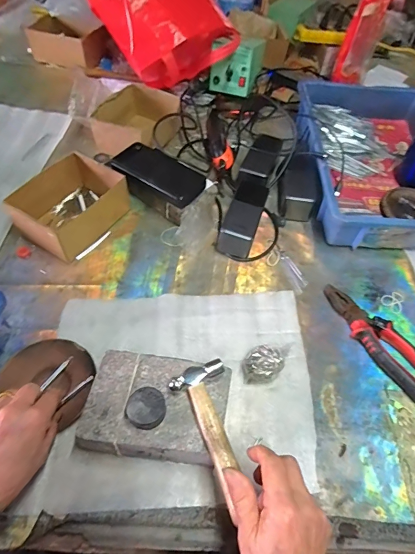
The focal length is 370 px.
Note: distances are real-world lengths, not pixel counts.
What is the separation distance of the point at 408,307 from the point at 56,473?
52.4cm

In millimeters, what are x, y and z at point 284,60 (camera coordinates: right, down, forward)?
(209, -578, 989)

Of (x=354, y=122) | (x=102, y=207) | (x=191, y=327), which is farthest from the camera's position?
(x=354, y=122)

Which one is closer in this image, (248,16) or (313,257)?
(313,257)

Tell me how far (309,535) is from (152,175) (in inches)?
20.78

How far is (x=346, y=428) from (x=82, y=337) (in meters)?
0.36

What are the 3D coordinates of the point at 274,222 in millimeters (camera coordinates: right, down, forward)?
(119, -95, 640)

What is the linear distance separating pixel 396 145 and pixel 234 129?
35.8cm

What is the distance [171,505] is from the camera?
384mm

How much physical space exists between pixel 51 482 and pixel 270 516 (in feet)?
0.79

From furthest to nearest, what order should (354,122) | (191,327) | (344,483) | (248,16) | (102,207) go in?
(248,16) > (354,122) > (102,207) > (191,327) > (344,483)

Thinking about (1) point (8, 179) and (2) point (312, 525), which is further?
(1) point (8, 179)

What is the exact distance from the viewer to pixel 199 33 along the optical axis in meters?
0.76

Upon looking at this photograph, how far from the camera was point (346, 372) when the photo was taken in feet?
1.60

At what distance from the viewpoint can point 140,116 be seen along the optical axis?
31.66 inches

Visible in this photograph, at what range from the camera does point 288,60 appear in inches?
39.27

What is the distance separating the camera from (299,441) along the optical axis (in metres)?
0.42

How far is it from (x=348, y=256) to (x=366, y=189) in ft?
0.62

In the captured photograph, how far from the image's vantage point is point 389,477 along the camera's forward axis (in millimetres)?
411

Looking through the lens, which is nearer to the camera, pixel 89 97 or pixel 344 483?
pixel 344 483

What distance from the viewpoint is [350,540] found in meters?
0.37

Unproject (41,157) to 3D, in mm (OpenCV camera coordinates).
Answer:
(-318, -229, 723)

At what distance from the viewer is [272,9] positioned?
3.287 ft
